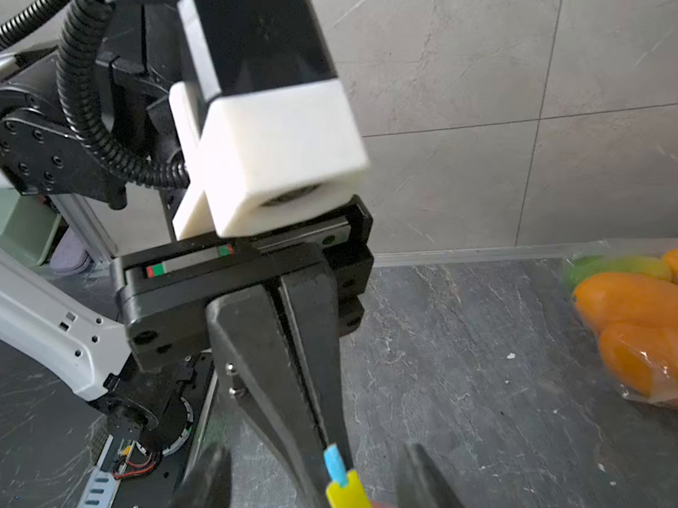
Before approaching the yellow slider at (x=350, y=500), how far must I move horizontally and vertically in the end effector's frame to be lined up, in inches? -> 0.3 in to the right; 1.1 in down
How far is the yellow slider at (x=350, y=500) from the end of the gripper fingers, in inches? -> 1.2 in
